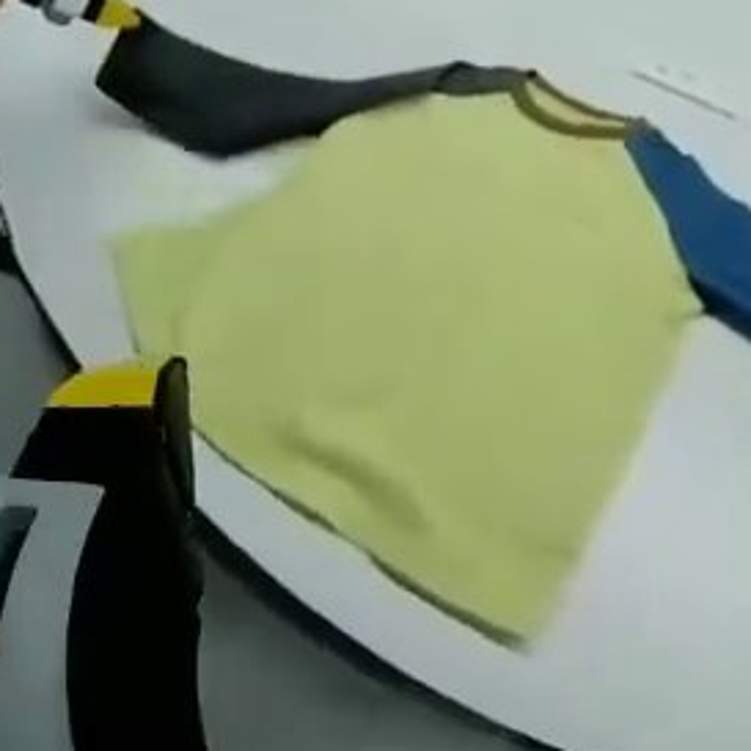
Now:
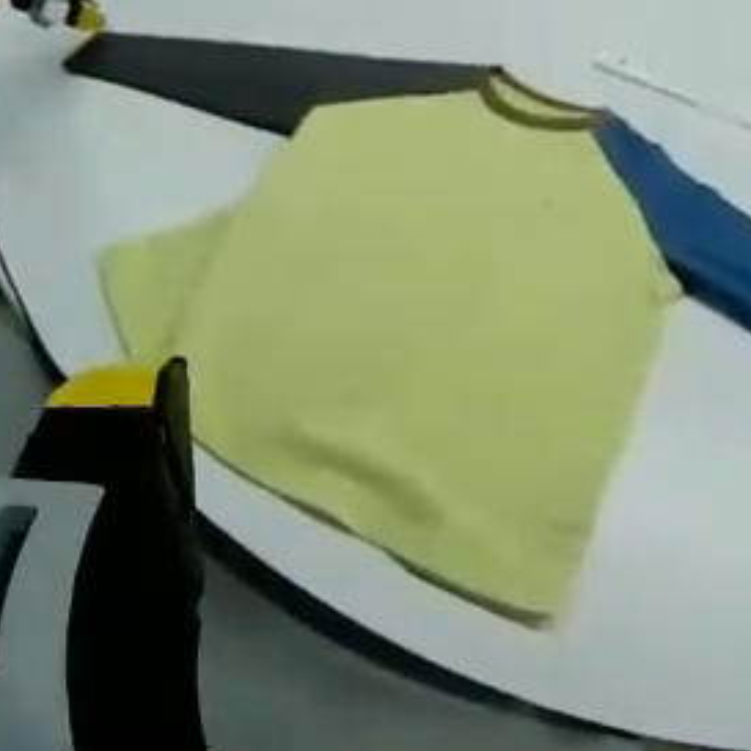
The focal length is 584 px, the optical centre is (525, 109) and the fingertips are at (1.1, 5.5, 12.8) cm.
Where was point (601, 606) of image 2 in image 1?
[582, 628]
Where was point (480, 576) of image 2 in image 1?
[461, 589]
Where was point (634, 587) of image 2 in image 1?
[620, 610]
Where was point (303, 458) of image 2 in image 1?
[302, 458]
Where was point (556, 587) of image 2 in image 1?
[536, 607]
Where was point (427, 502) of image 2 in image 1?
[418, 510]
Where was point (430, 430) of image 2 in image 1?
[429, 438]
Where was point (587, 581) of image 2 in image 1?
[569, 603]
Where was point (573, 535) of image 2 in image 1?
[559, 554]
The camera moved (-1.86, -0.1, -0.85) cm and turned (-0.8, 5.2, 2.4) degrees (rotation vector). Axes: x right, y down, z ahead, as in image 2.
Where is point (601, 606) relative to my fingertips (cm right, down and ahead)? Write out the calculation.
In image 1: (582, 628)
Lens distortion: large, but it has little effect on this depth
Corrected for the turn = (582, 628) rotated by (0.8, -5.2, -2.4) degrees = (550, 609)
Disparity in x = 550 - 601 = -51 px
Pixels from centre = 550 - 525 = 25 px
Depth = (focal length * move right - pixels from centre * move ahead) / disparity = (584 * (-1.86) - 25 * (-0.85)) / (-51) = (-1086.24 - (-21.25)) / (-51) = -1064.99 / (-51) = 20.9 cm
Right of the camera: about 3.8 cm
Down from the camera: about 24.7 cm
Offset = (right, down, depth) - fingertips = (3.8, 24.7, 20.9) - (1.1, 5.5, 12.8) = (2.7, 19.2, 8.1) cm
Between the fingers? no
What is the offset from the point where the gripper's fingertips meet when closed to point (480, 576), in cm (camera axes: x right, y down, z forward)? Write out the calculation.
In image 1: (461, 589)
Lens distortion: large, but it has little effect on this depth
Corrected for the turn = (461, 589) rotated by (0.8, -5.2, -2.4) degrees = (428, 585)
Disparity in x = 428 - 480 = -52 px
Pixels from centre = 428 - 525 = -97 px
Depth = (focal length * move right - pixels from centre * move ahead) / disparity = (584 * (-1.86) - (-97) * (-0.85)) / (-52) = (-1086.24 - 82.45) / (-52) = -1168.69 / (-52) = 22.5 cm
Right of the camera: about -2.3 cm
Down from the camera: about 23.7 cm
Offset = (right, down, depth) - fingertips = (-2.3, 23.7, 22.5) - (1.1, 5.5, 12.8) = (-3.4, 18.2, 9.7) cm
Between the fingers? no
